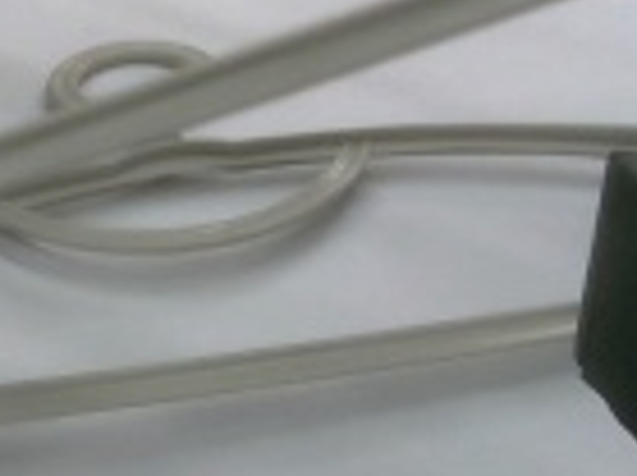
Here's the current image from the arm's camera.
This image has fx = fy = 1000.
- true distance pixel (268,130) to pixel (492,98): 8.0 centimeters
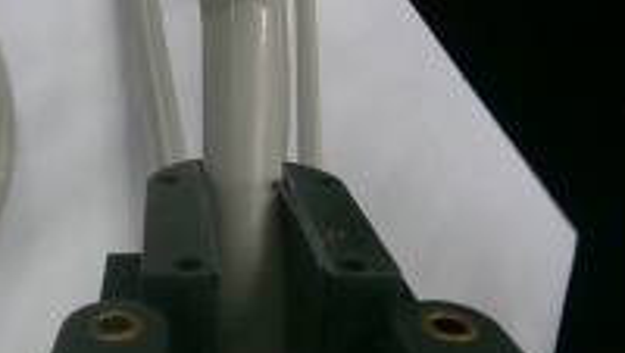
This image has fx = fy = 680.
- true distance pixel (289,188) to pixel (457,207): 30.0 centimeters
